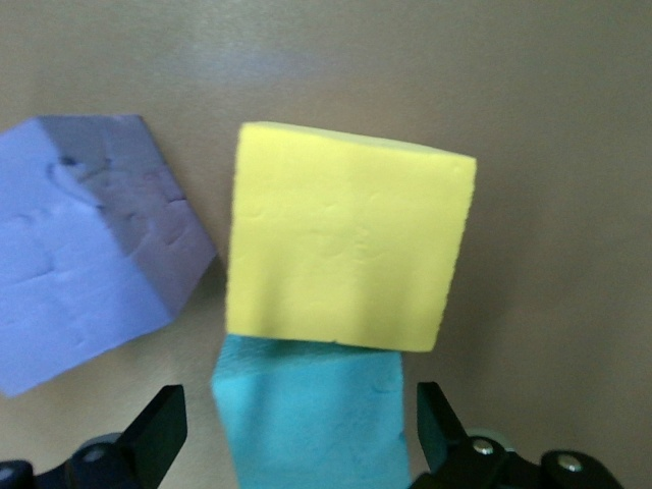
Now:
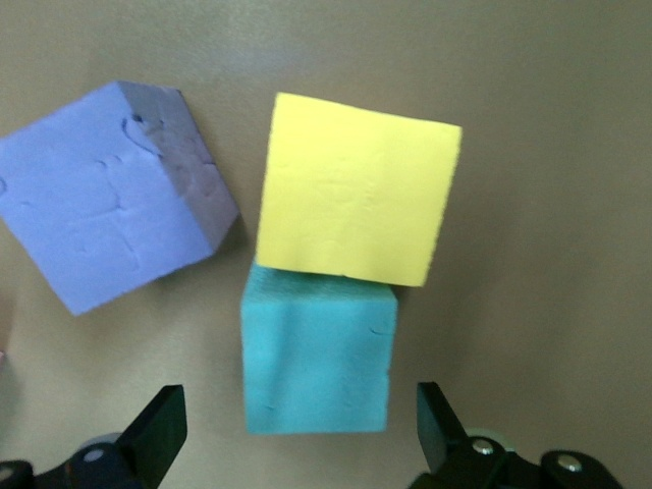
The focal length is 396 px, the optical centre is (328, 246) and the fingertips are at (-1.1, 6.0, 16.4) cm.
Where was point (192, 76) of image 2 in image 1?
[154, 99]
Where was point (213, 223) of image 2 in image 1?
[176, 278]
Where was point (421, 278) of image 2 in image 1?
[431, 343]
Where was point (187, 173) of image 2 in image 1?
[143, 220]
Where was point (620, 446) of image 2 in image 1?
out of view
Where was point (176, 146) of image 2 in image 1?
[129, 187]
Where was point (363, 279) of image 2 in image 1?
[359, 345]
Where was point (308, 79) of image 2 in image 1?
[290, 98]
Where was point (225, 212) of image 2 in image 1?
[196, 259]
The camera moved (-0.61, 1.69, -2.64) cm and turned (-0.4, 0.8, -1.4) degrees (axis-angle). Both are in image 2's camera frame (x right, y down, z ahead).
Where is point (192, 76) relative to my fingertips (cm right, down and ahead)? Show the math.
Same point in image 1: (154, 99)
Lens distortion: small
With the camera's turn undone = (154, 99) rotated by (0.4, -0.8, 1.4) degrees = (151, 91)
Shift in x = 151 - 192 = -41 px
Pixels from centre = 151 - 328 = -177 px
Depth = (focal length × move right - pixels from centre × move ahead) / shift = (396 × (-0.61) - (-177) × (-2.64)) / (-41) = (-241.56 - 467.28) / (-41) = -708.84 / (-41) = 17.3 cm
Right of the camera = (x - centre x) × depth / focal length = (192 - 328) × 17.3 / 396 = -5.9 cm
Down from the camera = (y - centre y) × depth / focal length = (76 - 246) × 17.3 / 396 = -7.4 cm
Offset = (right, down, depth) - fingertips = (-5.9, -7.4, 17.3) - (-1.1, 6.0, 16.4) = (-4.8, -13.4, 0.9) cm
Between the fingers? no
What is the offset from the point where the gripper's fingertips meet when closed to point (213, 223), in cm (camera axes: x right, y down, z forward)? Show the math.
Same point in image 1: (176, 278)
Lens distortion: small
With the camera's turn undone = (176, 278) rotated by (0.4, -0.8, 1.4) degrees = (169, 272)
Shift in y = 272 - 223 = 49 px
Pixels from centre = 272 - 246 = 26 px
Depth = (focal length × move down - pixels from centre × move ahead) / shift = (396 × 1.69 - 26 × (-2.64)) / 49 = (669.24 - (-68.64)) / 49 = 737.88 / 49 = 15.1 cm
Right of the camera = (x - centre x) × depth / focal length = (213 - 328) × 15.1 / 396 = -4.4 cm
Down from the camera = (y - centre y) × depth / focal length = (223 - 246) × 15.1 / 396 = -0.9 cm
Offset = (right, down, depth) - fingertips = (-4.4, -0.9, 15.1) - (-1.1, 6.0, 16.4) = (-3.3, -6.9, -1.3) cm
Between the fingers? no
